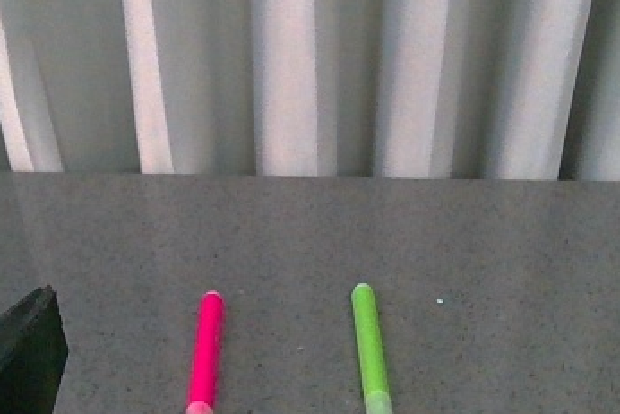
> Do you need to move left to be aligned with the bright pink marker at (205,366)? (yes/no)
Yes
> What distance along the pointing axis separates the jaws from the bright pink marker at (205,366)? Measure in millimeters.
240
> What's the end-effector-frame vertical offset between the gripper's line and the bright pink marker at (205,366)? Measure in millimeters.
266 down
